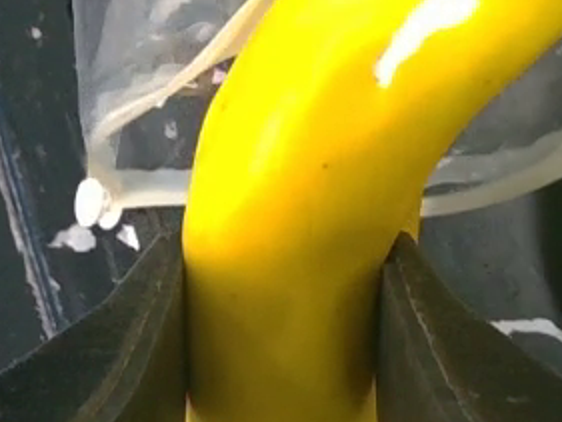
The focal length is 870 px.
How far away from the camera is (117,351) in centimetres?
9.4

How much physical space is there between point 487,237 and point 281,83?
166mm

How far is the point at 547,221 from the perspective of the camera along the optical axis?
0.837ft

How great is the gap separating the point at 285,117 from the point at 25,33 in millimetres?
294

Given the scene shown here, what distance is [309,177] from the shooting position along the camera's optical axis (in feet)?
0.383

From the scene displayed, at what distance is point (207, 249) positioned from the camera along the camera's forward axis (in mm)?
124

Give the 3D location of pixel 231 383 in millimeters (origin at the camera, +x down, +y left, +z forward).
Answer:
(25, 7, 130)

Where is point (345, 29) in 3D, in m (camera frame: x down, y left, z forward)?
(-0.024, -0.008, 0.113)

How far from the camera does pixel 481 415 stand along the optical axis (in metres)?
0.075

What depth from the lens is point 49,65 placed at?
374 millimetres

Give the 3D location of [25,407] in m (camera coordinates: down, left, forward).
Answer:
(0.017, 0.022, 0.077)

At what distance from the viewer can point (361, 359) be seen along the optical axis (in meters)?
0.132

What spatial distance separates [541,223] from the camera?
25.6 centimetres

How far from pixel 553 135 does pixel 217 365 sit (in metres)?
0.118

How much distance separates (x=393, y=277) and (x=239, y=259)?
2.1 centimetres

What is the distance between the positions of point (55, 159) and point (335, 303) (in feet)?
0.924

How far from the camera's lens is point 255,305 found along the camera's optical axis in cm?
12.4

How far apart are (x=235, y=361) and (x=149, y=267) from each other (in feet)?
0.061
